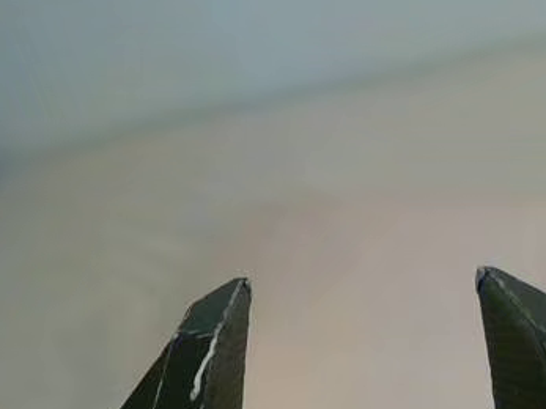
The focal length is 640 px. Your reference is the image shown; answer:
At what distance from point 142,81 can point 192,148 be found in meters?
0.113

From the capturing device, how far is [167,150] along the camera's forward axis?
2.563 ft

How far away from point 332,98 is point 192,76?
0.174m

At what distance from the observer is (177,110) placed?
0.824 m

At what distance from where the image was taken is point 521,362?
0.288ft

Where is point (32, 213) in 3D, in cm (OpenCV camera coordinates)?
(-28.8, 1.0, 79.0)

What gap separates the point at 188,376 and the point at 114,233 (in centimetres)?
65.9

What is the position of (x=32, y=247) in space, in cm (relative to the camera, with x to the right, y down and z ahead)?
(-27.3, 4.9, 75.1)

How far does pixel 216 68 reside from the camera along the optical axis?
783mm

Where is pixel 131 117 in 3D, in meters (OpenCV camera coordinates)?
(-0.180, -0.112, 0.835)

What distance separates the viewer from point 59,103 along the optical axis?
0.831m

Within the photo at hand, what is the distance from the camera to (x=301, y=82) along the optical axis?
0.790 metres

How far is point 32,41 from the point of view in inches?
30.81

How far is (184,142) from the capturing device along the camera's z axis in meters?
0.783

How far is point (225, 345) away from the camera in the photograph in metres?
0.095

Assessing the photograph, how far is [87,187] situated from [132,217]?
0.306 feet
